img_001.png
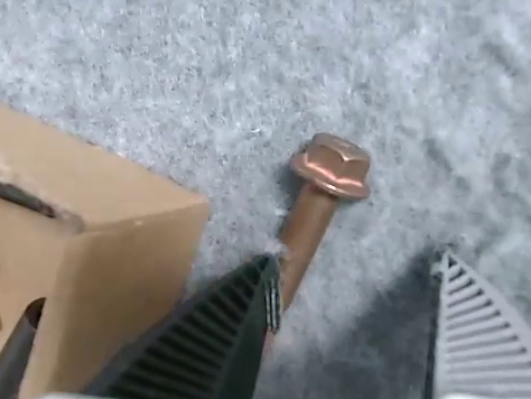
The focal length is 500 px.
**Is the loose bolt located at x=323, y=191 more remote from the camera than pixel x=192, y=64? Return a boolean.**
false

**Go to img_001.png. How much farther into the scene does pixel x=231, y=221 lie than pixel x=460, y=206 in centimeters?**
2.3 cm

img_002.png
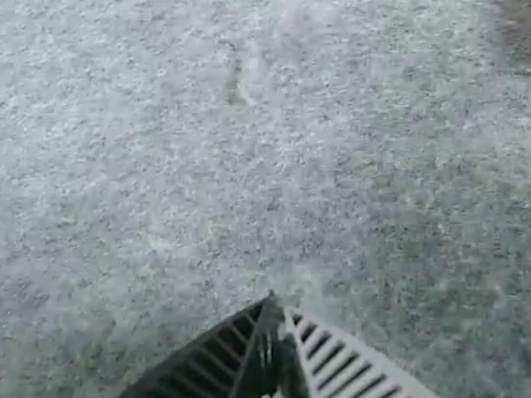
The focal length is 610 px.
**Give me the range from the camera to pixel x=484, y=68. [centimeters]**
25.3 cm

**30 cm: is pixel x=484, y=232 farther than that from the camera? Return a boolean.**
false

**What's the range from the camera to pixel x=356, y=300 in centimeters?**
19.9 cm

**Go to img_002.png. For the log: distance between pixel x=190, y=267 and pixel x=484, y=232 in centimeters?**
10.4 cm

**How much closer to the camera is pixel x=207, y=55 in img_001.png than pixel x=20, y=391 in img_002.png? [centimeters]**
6.8 cm

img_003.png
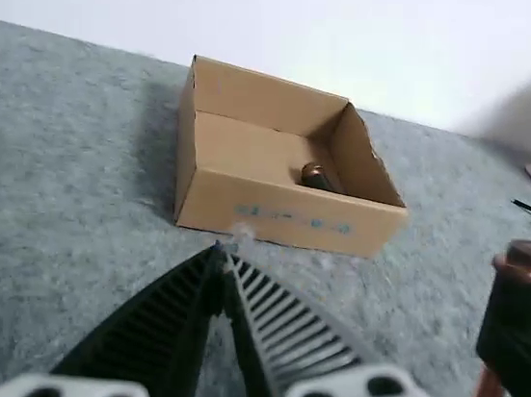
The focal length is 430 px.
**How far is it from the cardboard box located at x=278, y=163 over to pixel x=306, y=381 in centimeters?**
30.1 cm

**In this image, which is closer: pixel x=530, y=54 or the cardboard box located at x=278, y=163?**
the cardboard box located at x=278, y=163

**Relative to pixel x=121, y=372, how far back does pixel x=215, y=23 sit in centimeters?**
34.3 cm

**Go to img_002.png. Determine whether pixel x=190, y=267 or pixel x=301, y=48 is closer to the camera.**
pixel x=190, y=267

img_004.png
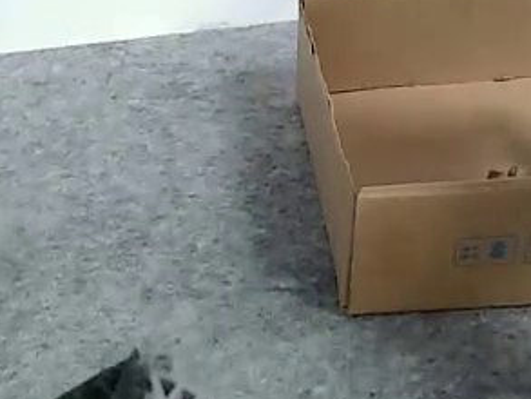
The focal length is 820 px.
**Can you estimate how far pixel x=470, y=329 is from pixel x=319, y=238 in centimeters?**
6.7 cm

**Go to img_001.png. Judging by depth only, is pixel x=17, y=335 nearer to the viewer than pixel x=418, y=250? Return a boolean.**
false

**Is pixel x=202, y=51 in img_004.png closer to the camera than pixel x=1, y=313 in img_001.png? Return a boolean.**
false

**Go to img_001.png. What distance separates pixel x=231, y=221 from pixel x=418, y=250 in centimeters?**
5.0 cm

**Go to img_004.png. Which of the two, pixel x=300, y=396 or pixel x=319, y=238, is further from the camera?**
pixel x=319, y=238

